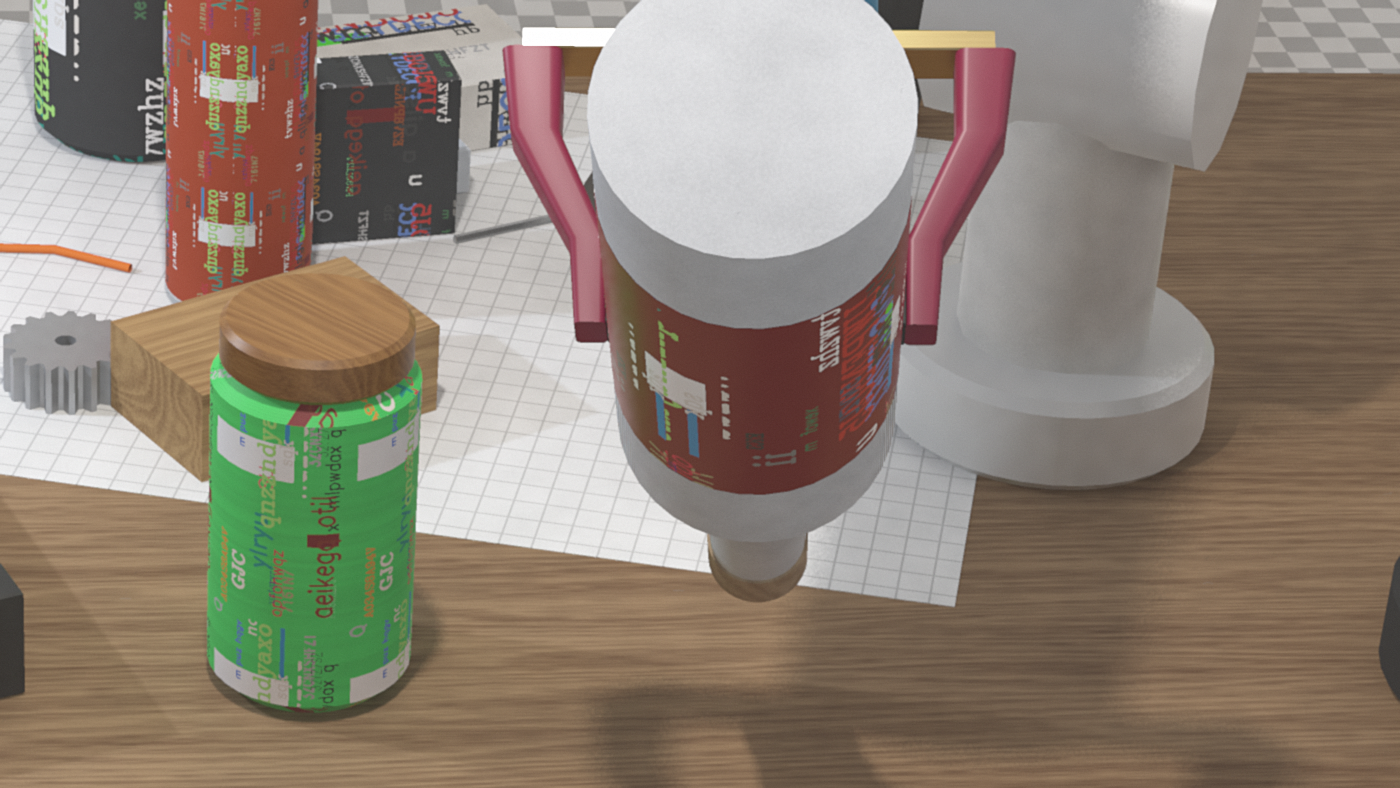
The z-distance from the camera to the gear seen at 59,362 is 1357 millimetres.
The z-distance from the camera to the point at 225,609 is 1202 millimetres.
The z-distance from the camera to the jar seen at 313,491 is 1169 millimetres.
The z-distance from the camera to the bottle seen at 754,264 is 893 millimetres.
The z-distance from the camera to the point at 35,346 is 1365 millimetres.
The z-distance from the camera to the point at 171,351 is 1336 millimetres.
